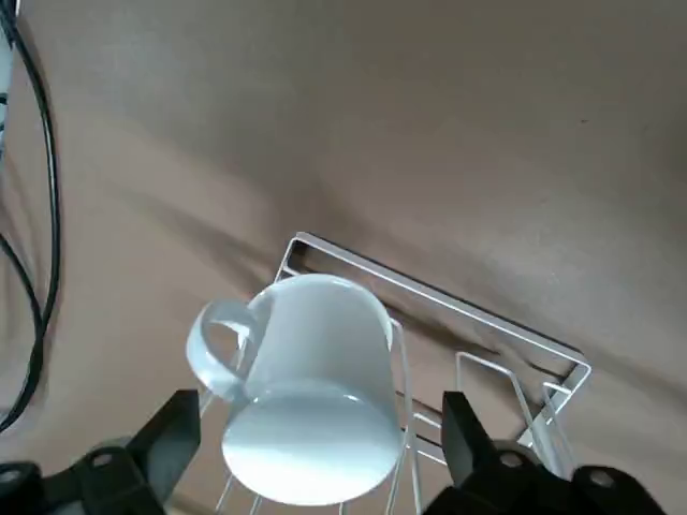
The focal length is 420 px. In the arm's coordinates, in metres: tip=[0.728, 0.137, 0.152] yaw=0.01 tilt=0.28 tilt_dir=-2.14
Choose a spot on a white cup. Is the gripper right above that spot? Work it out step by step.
White cup: at (310, 397)
Where the gripper would land: (323, 398)
Offset right in the picture ~ -0.002 m
Offset up in the picture ~ 0.006 m
Picture right, in the arm's axes = (cos(yaw), sin(yaw)) = (cos(0.01), sin(0.01)) = (1.000, 0.010)
Picture up, in the arm's axes = (-sin(yaw), cos(yaw)) = (-0.010, 1.000)
Move = offset right * picture right + offset up * picture up = -0.002 * (1.000, 0.010) + 0.006 * (-0.010, 1.000) = (-0.002, 0.006) m
Goal = tip + move = (0.728, 0.137) + (-0.002, 0.006) = (0.726, 0.143) m
Distance to move = sqrt((-0.002)**2 + 0.006**2) = 0.006 m
Lined up (within 0.02 m)? 0.006 < 0.02, so yes
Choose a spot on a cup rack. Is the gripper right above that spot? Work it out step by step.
Cup rack: at (497, 321)
Where the gripper would land: (323, 398)
Offset right in the picture ~ 0.093 m
Offset up in the picture ~ -0.042 m (measured in the arm's xy plane; from this camera angle, the point appears above the landing spot)
Picture right, in the arm's axes = (cos(yaw), sin(yaw)) = (cos(0.01), sin(0.01)) = (1.000, 0.010)
Picture up, in the arm's axes = (-sin(yaw), cos(yaw)) = (-0.010, 1.000)
Move = offset right * picture right + offset up * picture up = 0.093 * (1.000, 0.010) + (-0.042) * (-0.010, 1.000) = (0.093, -0.041) m
Goal = tip + move = (0.728, 0.137) + (0.093, -0.041) = (0.821, 0.096) m
Distance to move = sqrt(0.093**2 + (-0.041)**2) = 0.102 m
Lined up (within 0.02 m)? 0.102 >= 0.02, so no
